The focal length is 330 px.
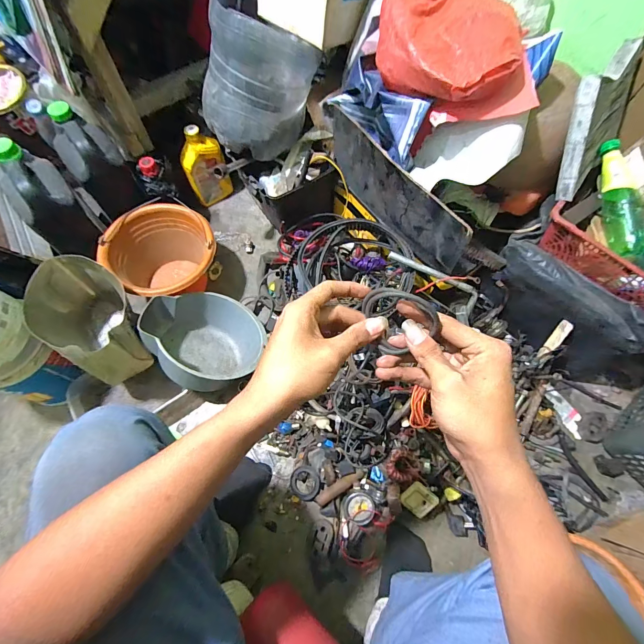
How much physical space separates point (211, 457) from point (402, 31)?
0.66 metres

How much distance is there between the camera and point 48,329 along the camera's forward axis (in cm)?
67.6

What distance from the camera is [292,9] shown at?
69.1 centimetres

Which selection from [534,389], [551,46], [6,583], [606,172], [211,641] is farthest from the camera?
[534,389]

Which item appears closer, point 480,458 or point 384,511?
point 480,458

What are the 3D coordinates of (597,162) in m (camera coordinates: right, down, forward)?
(0.529, -0.306, 0.645)

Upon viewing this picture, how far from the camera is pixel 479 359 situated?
272 millimetres

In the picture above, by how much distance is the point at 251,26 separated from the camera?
0.61 metres

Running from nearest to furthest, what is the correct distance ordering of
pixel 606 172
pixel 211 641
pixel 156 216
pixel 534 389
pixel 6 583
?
pixel 6 583, pixel 211 641, pixel 606 172, pixel 534 389, pixel 156 216

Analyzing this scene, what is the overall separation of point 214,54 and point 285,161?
10.01 inches

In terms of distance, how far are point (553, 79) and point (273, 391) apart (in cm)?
73.7

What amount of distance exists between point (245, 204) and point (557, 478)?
3.528ft

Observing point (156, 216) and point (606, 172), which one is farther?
point (156, 216)

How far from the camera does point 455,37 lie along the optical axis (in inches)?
20.43

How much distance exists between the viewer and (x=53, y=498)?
0.29 meters

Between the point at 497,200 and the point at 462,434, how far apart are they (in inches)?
25.33

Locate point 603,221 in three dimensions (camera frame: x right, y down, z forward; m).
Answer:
(0.534, -0.190, 0.638)

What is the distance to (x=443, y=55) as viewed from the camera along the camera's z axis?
20.23 inches

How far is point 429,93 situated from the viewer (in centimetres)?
53.3

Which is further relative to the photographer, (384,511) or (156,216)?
(156,216)

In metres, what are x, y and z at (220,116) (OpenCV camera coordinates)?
(-0.228, -0.456, 0.745)

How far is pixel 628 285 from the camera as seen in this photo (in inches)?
24.18

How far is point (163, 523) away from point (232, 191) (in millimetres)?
972
